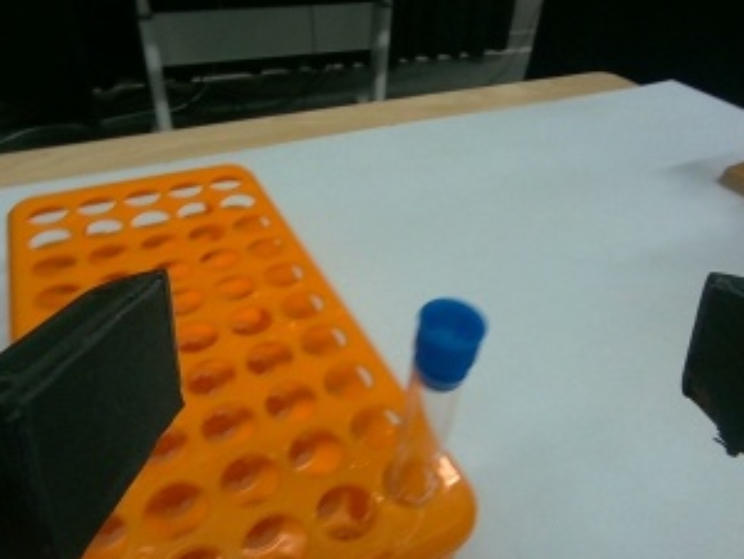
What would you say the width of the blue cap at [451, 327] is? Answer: around 0.6 in
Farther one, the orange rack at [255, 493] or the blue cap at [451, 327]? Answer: the orange rack
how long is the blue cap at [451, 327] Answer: around 0.9 in
